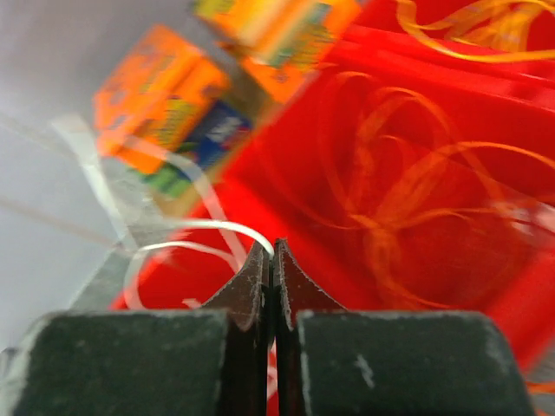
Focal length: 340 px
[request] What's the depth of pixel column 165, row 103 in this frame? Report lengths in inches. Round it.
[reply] In this image, the depth of pixel column 165, row 103 is roughly 10 in.
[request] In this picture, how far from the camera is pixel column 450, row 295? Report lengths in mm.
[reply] The range from the camera to pixel column 450, row 295 is 182 mm.
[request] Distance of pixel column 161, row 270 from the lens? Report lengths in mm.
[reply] Pixel column 161, row 270 has a depth from the camera of 227 mm.
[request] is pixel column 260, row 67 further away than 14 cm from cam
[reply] Yes.
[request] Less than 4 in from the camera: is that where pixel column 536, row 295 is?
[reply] No.
